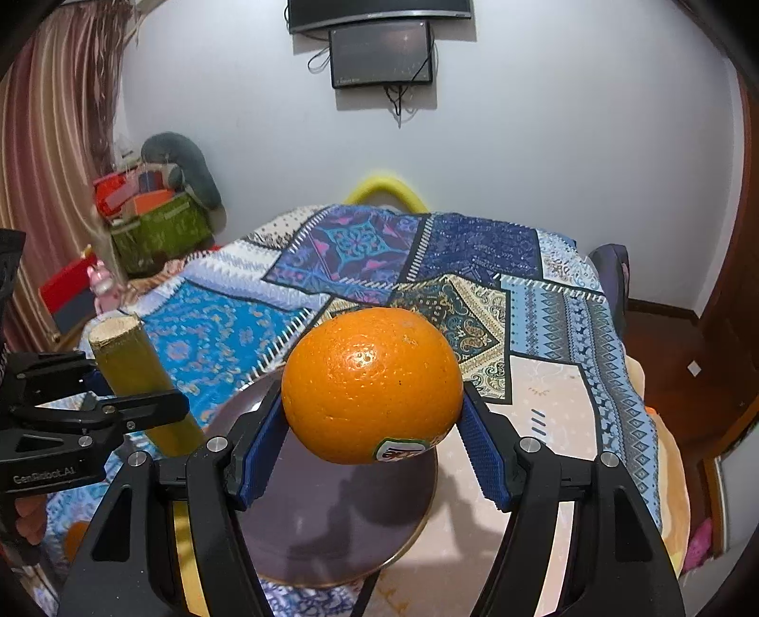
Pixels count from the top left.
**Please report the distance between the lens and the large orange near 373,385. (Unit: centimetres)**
8.5 centimetres

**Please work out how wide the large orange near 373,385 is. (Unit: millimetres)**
63 millimetres

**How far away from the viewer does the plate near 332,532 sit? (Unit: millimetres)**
161 millimetres

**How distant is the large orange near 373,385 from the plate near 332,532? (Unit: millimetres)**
152 millimetres

